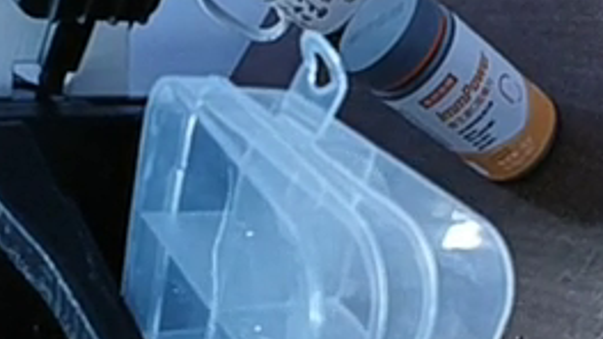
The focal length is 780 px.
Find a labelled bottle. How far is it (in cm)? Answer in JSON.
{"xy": [409, 44], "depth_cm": 32.4}
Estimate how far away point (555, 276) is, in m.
0.334
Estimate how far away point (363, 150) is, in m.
0.099
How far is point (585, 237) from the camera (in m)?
0.330
